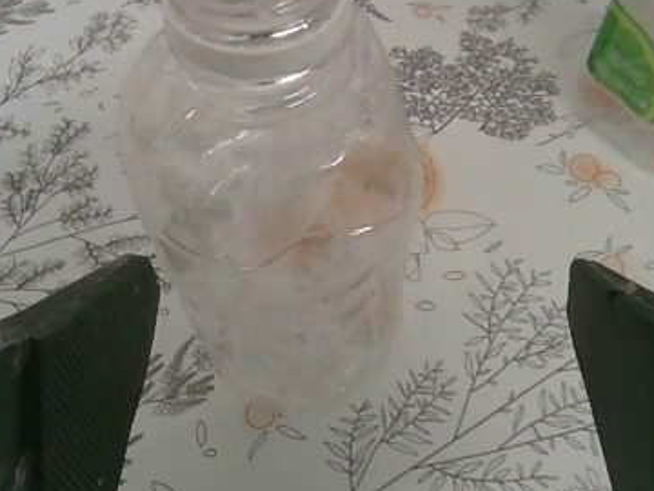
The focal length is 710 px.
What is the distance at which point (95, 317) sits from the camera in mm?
120

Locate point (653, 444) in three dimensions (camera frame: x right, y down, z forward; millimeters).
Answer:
(48, 29, 104)

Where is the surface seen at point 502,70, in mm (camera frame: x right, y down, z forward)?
(75, -75, 295)

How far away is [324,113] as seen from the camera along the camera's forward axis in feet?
0.406

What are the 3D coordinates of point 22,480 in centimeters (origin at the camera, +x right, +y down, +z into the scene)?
(-4.0, 3.1, 9.8)

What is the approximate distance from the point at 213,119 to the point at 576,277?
0.077 m

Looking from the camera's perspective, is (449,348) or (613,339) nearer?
(613,339)

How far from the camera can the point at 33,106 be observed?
0.945ft

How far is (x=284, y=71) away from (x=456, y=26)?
0.703ft

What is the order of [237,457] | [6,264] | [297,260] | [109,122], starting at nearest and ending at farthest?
[297,260]
[237,457]
[6,264]
[109,122]

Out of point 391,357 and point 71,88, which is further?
point 71,88

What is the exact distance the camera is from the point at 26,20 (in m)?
0.311

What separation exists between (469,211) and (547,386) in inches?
2.68

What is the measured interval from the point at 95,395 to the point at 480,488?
137mm

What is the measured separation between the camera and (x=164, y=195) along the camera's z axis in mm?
136

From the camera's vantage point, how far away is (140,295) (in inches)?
5.62

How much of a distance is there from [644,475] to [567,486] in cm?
11.9

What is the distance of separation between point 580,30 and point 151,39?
18.9 centimetres

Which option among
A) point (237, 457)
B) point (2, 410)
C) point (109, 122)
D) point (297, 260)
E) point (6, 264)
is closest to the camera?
point (2, 410)

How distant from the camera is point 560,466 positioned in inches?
8.70

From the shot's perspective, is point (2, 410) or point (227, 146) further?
point (227, 146)

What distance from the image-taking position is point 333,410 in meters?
0.230

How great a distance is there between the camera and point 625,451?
0.115 meters
